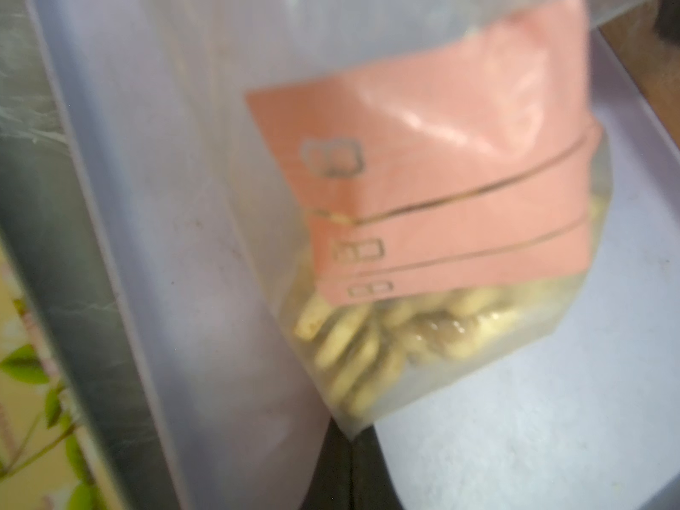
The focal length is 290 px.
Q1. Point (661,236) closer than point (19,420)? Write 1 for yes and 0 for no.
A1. 0

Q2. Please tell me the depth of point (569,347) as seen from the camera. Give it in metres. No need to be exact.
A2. Approx. 0.11 meters.

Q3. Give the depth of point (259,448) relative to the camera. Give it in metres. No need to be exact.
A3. Approx. 0.10 meters.

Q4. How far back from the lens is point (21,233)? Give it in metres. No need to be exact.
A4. Approx. 0.11 meters.

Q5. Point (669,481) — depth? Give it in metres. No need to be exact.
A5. Approx. 0.10 meters.

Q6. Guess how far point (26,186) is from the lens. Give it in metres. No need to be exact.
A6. Approx. 0.11 meters.

